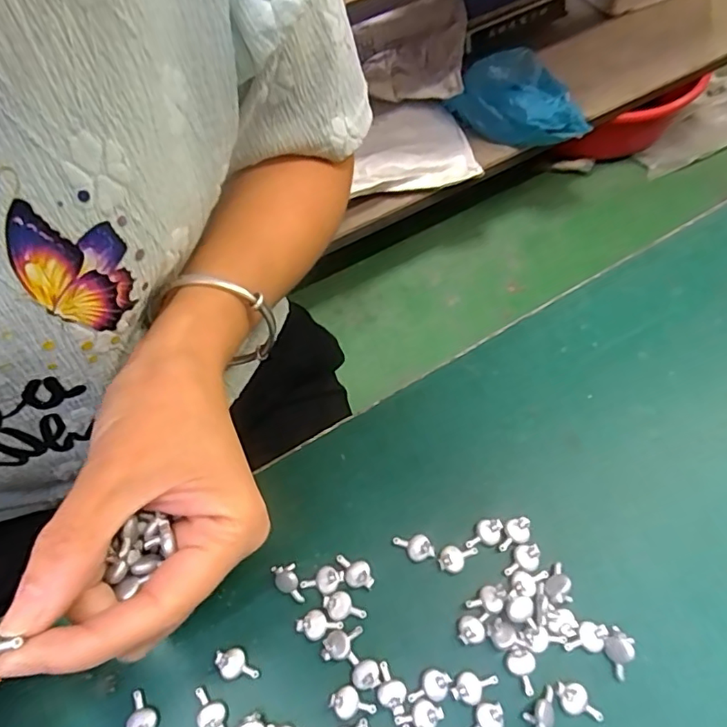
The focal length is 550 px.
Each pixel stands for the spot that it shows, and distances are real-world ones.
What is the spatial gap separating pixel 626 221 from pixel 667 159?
273 mm

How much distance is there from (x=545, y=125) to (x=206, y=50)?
978 millimetres

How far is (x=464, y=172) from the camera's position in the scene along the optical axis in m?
1.087

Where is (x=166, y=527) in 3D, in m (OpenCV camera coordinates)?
(-0.064, 0.053, 0.175)

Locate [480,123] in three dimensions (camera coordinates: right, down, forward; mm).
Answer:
(229, -472, 1117)

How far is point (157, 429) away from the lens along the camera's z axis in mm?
178

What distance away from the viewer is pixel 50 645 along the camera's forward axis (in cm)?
14.0

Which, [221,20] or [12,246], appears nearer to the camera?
[12,246]

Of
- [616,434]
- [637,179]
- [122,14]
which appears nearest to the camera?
[122,14]

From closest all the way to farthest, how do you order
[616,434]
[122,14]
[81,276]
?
1. [122,14]
2. [81,276]
3. [616,434]

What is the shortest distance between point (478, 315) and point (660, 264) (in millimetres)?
869

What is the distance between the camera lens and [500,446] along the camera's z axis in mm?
264

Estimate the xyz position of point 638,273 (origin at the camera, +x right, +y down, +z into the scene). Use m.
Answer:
(0.153, -0.050, 0.314)

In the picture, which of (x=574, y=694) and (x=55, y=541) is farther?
(x=574, y=694)

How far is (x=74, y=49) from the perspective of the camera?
0.563 ft

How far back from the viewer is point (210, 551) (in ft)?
0.562

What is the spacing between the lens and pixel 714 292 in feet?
1.012

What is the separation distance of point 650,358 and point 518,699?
17.4cm

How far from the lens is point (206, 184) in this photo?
0.248 metres

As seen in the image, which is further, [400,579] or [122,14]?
[400,579]

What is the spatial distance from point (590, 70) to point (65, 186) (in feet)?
4.818

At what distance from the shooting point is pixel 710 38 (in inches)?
54.67

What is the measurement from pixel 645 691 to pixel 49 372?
0.858 ft
